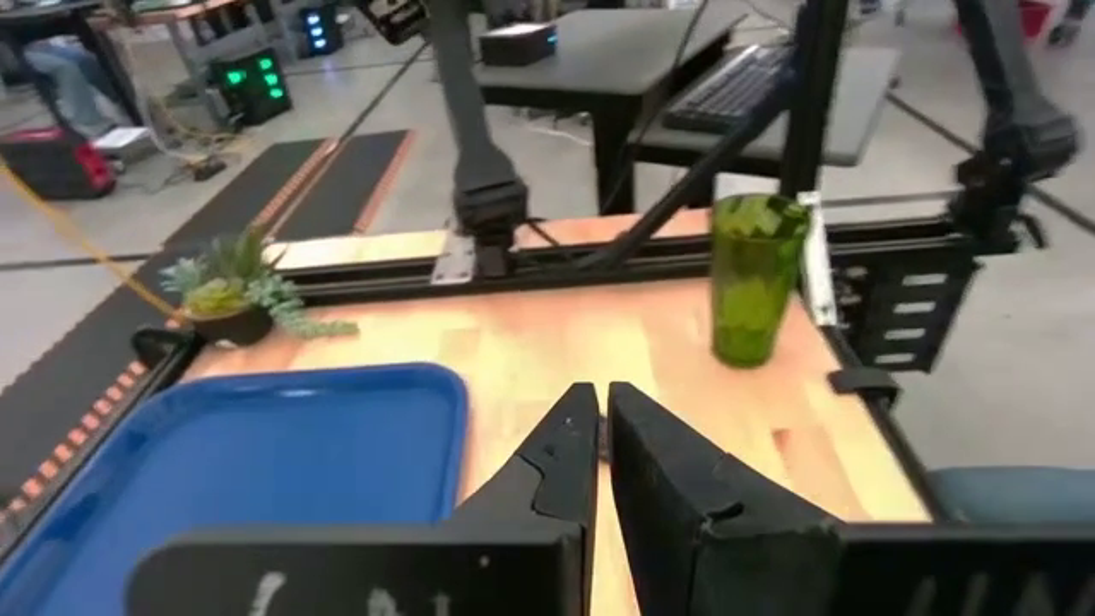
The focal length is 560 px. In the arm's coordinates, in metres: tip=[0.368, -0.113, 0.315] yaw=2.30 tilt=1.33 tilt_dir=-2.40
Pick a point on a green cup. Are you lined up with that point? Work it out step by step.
Green cup: pixel (758, 221)
Where the gripper would land, going straight down: below the picture
Error right in the picture: about 0.167 m
Error up in the picture: about 0.388 m
Picture right, in the arm's axes = (cos(yaw), sin(yaw)) = (cos(2.30), sin(2.30)) = (-0.666, 0.746)
Picture up, in the arm's axes = (-sin(yaw), cos(yaw)) = (-0.746, -0.666)
Move = error right * picture right + error up * picture up = 0.167 * (-0.666, 0.746) + 0.388 * (-0.746, -0.666) = (-0.401, -0.134) m
New position = tip + move = (0.368, -0.113) + (-0.401, -0.134) = (-0.033, -0.247) m
Distance to move = sqrt((-0.401)^2 + (-0.134)^2) = 0.423 m
Lined up (within 0.02 m)? 0.423 >= 0.02, so no
